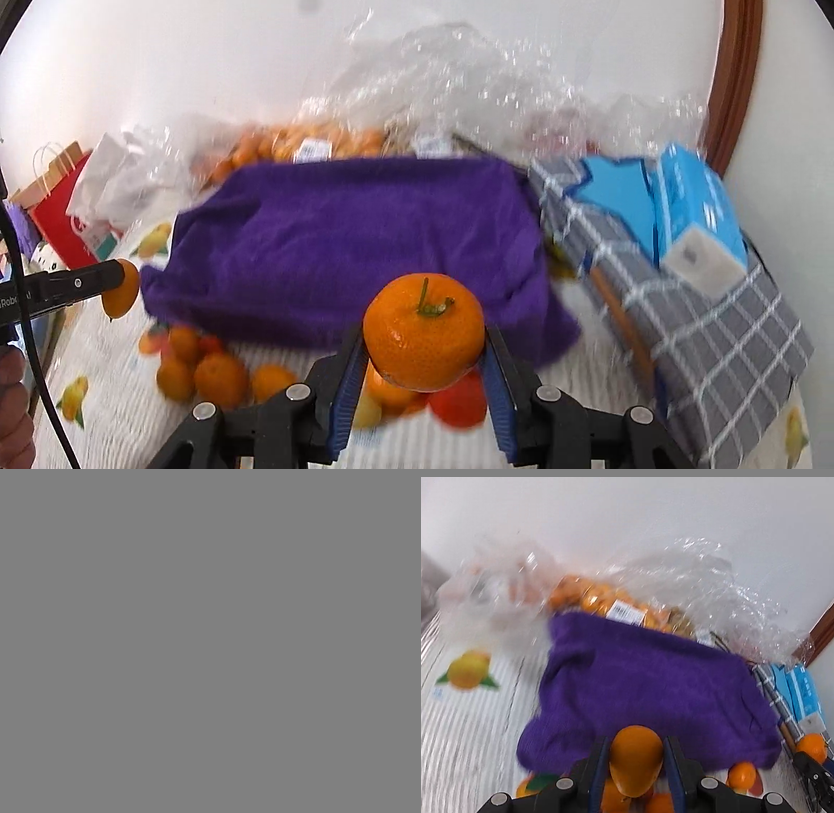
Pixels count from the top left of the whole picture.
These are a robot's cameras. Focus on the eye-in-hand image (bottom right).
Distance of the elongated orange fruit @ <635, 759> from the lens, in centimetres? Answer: Around 10 cm.
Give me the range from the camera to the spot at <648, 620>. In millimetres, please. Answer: Close to 375 mm.
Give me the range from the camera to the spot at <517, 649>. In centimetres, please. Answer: 27 cm, roughly.
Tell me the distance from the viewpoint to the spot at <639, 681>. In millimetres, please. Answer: 295 mm from the camera.
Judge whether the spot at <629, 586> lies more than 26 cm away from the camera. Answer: Yes.
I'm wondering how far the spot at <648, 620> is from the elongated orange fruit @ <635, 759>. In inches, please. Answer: Around 11 in.
